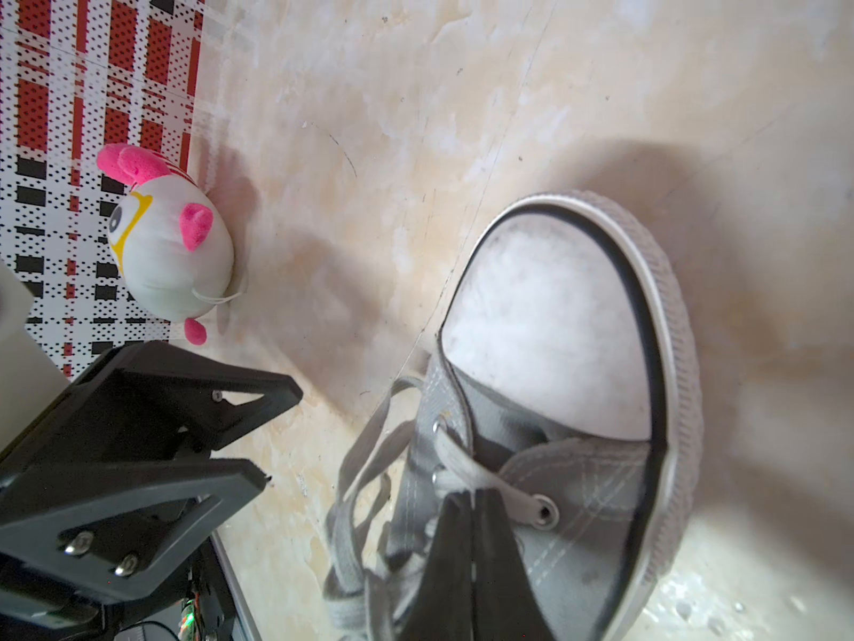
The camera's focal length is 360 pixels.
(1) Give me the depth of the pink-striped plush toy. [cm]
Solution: In camera coordinates, the pink-striped plush toy has a depth of 29.9 centimetres.
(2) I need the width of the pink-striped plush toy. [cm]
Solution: The pink-striped plush toy measures 9.3 centimetres across.
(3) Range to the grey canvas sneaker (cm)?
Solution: Looking through the camera, the grey canvas sneaker is about 9.5 centimetres away.
